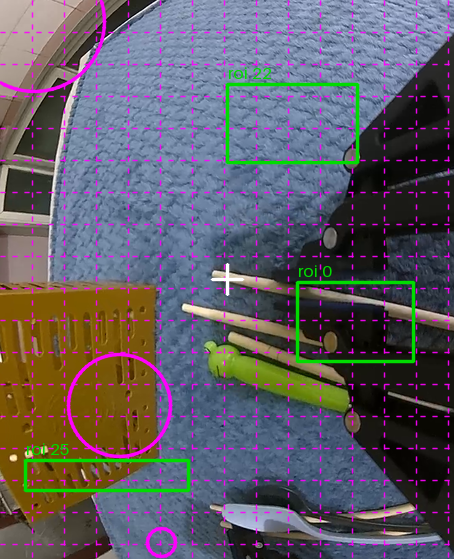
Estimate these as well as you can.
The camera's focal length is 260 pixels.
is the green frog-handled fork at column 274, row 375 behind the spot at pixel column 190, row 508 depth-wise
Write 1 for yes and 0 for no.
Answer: 0
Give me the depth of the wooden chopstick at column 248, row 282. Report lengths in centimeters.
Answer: ~13.5 cm
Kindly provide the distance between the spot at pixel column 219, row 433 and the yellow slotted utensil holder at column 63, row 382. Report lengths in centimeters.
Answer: ~10.2 cm
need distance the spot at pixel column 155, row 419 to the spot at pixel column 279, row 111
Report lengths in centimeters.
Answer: ~22.8 cm
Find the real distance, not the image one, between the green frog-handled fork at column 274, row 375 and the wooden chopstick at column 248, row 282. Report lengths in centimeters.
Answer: ~4.9 cm
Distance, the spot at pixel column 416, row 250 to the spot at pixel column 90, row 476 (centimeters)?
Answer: ~23.1 cm
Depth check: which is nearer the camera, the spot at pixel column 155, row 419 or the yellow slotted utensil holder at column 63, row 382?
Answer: the yellow slotted utensil holder at column 63, row 382
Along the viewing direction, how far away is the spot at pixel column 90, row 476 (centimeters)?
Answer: ~12.0 cm
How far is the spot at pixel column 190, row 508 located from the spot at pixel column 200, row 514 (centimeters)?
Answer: ~1.1 cm
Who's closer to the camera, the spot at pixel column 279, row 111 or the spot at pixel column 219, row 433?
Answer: the spot at pixel column 279, row 111
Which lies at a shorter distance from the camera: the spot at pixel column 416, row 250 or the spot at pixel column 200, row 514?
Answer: the spot at pixel column 416, row 250
